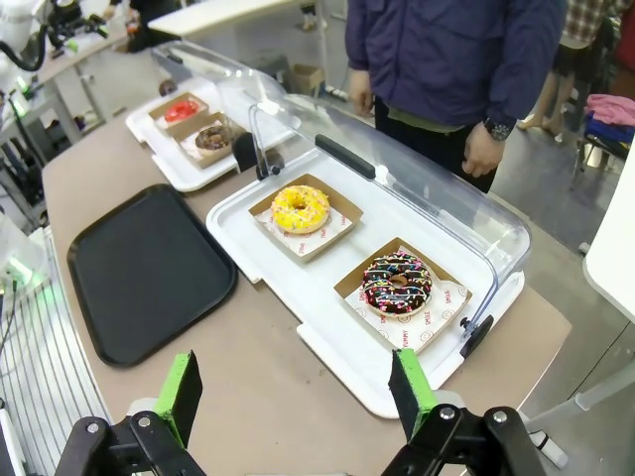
How far does the camera sit from the black tray at (147,269)? Measure in cm.
56.8 centimeters, roughly.
Now find how far the black tray at (147,269) is from point (104,411). Measure in cm.
Estimated: 27.4 centimeters.
Guess how far point (323,69) is from the lens. Measure in cm.
Point (323,69) sits about 231.6 centimeters away.
In this photo, does point (104,411) lie less than 20 centimeters from the point the shot was taken from? Write 1 for yes and 0 for no.
0
depth from camera for point (591,420)
Measure in cm.
Maybe 96.1 centimeters.
Give the 3D distance separating point (45,443) and point (591,420). Measure in cm.
roughly 167.7 centimeters
